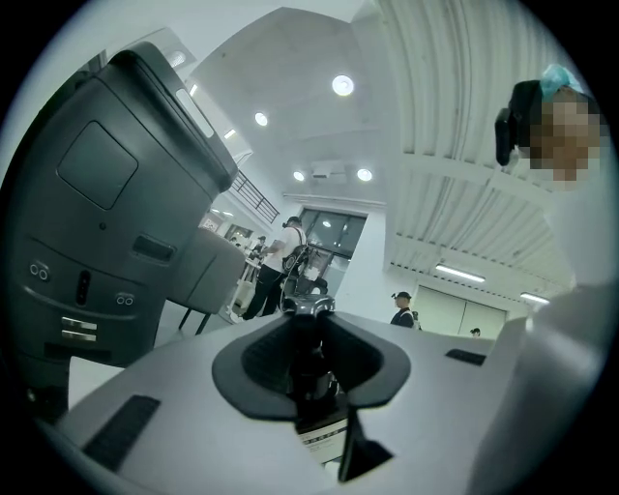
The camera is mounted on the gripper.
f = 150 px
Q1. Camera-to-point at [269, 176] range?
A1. About 18.6 ft.

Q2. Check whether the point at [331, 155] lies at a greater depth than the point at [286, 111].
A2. yes

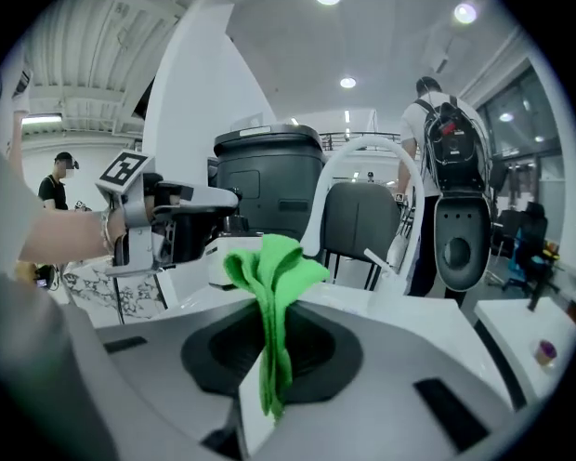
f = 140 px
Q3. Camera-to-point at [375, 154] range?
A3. About 13.1 ft.

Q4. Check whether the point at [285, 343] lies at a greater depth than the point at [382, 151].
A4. no

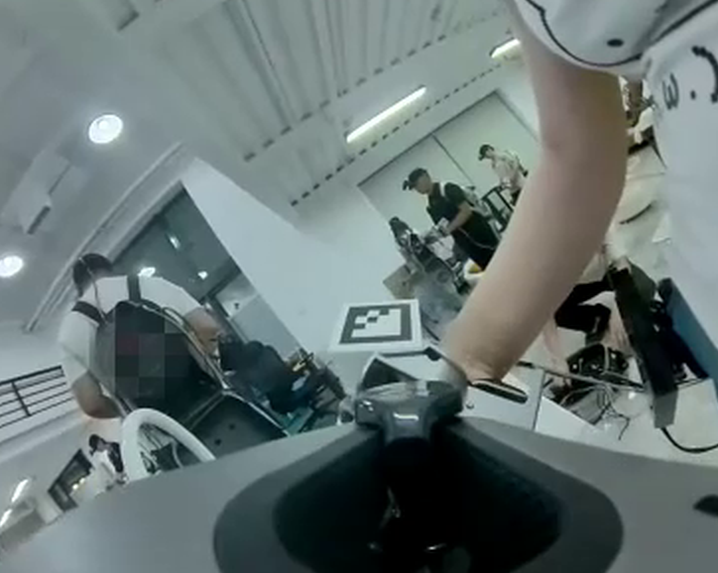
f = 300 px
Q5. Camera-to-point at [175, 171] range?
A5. About 14.7 ft.

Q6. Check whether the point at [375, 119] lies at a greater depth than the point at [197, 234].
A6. no

